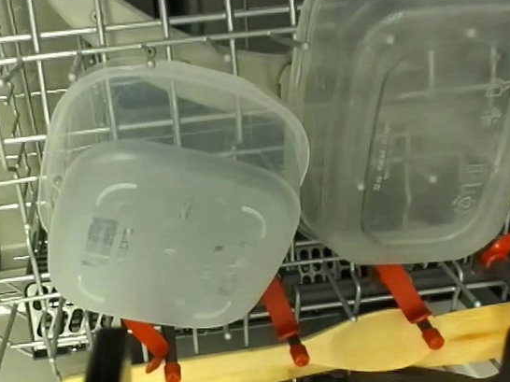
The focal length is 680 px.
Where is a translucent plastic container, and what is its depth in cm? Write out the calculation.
Position in the image: (170, 208)
Endpoints: (41, 172), (299, 215)
Span in the image = √((299 - 41)² + (215 - 172)²) = 262 px
Physical span ≈ 16.3 cm
Distance = focal length × physical span / span in the image = 680 × 16.3 / 262 = 42.3 cm
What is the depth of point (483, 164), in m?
0.432
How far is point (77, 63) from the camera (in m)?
0.444
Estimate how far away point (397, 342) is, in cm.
48.2
